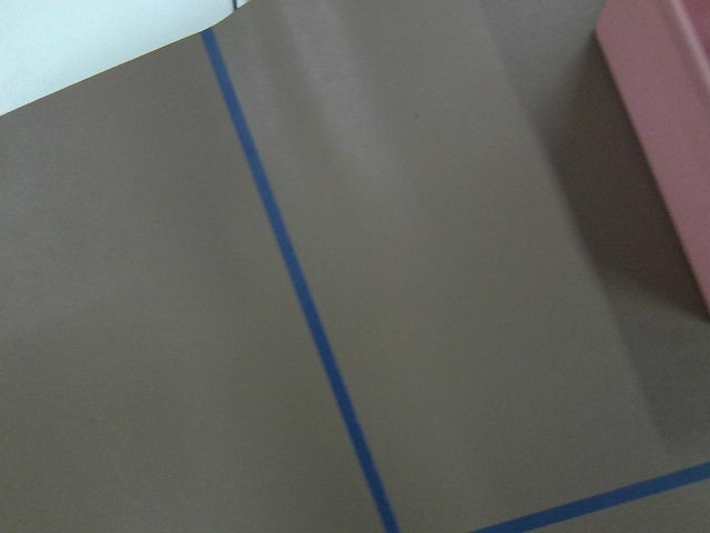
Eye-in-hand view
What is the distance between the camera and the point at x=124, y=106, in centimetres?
Roughly 39.1 centimetres.
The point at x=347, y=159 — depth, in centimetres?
Roughly 37.0 centimetres.
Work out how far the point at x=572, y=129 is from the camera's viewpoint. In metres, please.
Roughly 0.351 metres.
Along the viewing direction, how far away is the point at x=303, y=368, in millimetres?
Roughly 370 millimetres.
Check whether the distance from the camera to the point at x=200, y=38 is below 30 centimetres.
No.
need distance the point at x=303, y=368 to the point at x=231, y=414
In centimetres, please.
Roughly 6.4 centimetres.
